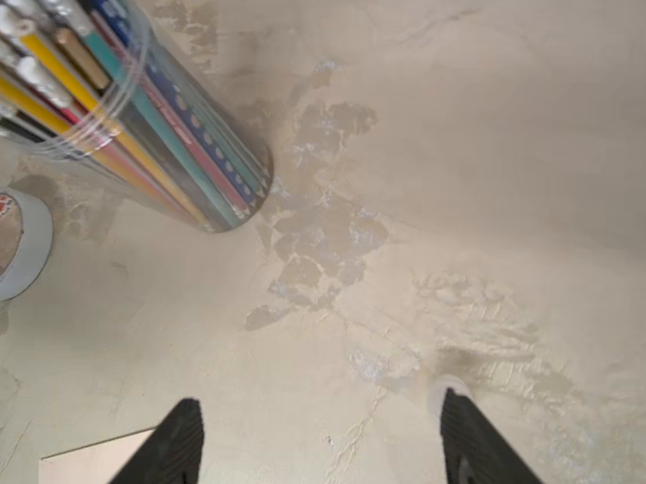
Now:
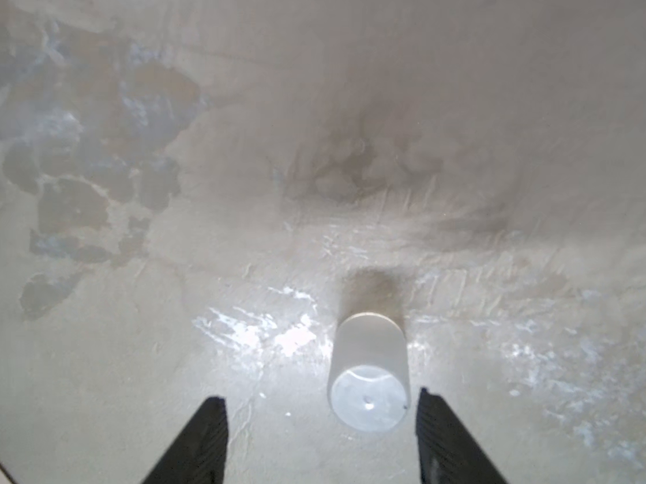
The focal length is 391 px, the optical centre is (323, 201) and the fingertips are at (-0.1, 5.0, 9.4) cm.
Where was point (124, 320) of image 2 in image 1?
[303, 345]
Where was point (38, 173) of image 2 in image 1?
[291, 252]
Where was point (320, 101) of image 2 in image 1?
[446, 253]
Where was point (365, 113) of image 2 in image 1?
[468, 263]
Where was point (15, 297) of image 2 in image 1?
[245, 314]
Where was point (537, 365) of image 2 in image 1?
[555, 441]
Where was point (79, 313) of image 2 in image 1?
[278, 333]
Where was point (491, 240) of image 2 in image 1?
[529, 347]
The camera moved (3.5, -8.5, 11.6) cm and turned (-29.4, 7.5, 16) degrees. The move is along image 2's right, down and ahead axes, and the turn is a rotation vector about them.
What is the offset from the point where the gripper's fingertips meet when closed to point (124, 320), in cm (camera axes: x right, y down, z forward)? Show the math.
In image 1: (303, 345)
Lens distortion: small
Corrected for the turn = (303, 345) rotated by (29.4, -7.5, -16) degrees = (264, 148)
Disparity in y = 148 - 320 = -172 px
Pixels from centre = 148 - 201 = -53 px
Depth = (focal length * move down - pixels from centre * move ahead) / disparity = (391 * (-8.5) - (-53) * 11.6) / (-172) = (-3323.5 - (-614.8)) / (-172) = -2708.7 / (-172) = 15.7 cm
Right of the camera: about -8.0 cm
Down from the camera: about 4.5 cm
From the fingertips = (right, down, depth) - fingertips = (-8.0, 4.5, 15.7) - (-0.1, 5.0, 9.4) = (-7.9, -0.5, 6.3) cm
If I closed now, would that point be between the fingertips? no
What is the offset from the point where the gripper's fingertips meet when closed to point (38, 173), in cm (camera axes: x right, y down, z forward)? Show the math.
In image 1: (291, 252)
Lens distortion: small
Corrected for the turn = (291, 252) rotated by (29.4, -7.5, -16) degrees = (221, 61)
Disparity in x = 221 - 38 = 183 px
Pixels from centre = 221 - 323 = -102 px
Depth = (focal length * move right - pixels from centre * move ahead) / disparity = (391 * 3.5 - (-102) * 11.6) / 183 = (1368.5 - (-1183.2)) / 183 = 2551.7 / 183 = 13.9 cm
Right of the camera = (x - centre x) * depth / focal length = (38 - 323) * 13.9 / 391 = -10.1 cm
Down from the camera = (y - centre y) * depth / focal length = (173 - 201) * 13.9 / 391 = -1.0 cm
From the fingertips = (right, down, depth) - fingertips = (-10.1, -1.0, 13.9) - (-0.1, 5.0, 9.4) = (-10.0, -6.0, 4.5) cm
If I closed now, would that point be between the fingertips? no
